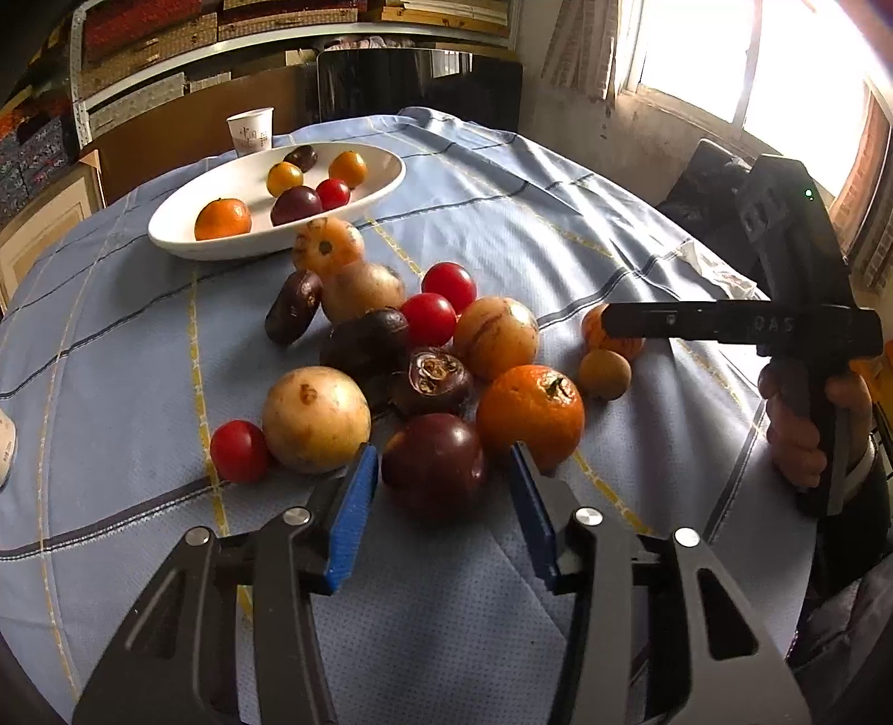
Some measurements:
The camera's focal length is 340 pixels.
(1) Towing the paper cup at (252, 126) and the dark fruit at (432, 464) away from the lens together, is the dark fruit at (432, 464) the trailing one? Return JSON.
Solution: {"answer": "yes"}
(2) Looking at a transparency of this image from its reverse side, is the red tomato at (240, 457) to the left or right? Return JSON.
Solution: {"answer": "right"}
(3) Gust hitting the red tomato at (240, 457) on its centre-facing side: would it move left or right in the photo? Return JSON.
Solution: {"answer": "left"}
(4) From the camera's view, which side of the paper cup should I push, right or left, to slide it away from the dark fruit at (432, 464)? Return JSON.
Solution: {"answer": "right"}
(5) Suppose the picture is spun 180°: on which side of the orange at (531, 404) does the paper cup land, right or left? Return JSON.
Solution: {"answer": "right"}
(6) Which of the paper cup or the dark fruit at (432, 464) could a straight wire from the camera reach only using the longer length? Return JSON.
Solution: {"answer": "the paper cup"}
